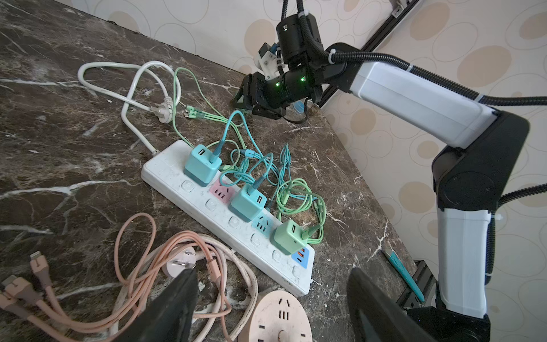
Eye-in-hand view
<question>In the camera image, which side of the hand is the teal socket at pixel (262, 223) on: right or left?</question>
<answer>Left</answer>
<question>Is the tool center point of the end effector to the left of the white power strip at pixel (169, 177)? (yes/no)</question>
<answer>No</answer>
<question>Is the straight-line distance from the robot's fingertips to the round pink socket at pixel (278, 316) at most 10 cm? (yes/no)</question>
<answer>No</answer>
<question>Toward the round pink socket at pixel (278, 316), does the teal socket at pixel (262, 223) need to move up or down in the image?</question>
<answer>Down</answer>
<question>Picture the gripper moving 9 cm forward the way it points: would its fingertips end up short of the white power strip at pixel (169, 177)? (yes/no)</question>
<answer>Yes</answer>
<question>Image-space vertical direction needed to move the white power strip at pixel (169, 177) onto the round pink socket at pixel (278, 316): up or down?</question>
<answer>Down</answer>
